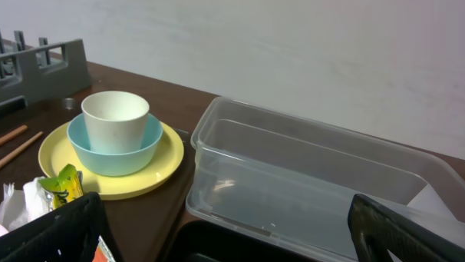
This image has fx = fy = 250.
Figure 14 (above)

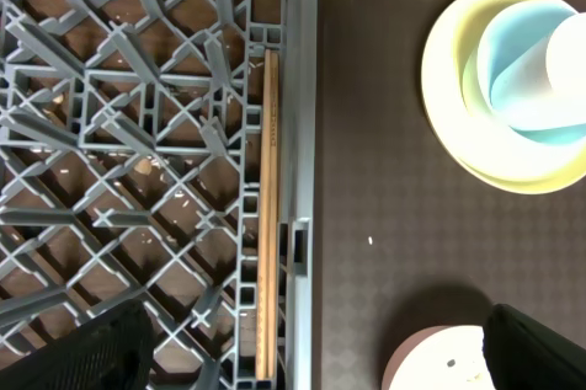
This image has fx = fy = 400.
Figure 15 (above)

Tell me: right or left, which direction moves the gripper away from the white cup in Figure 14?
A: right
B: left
A

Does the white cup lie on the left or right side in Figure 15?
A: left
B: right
B

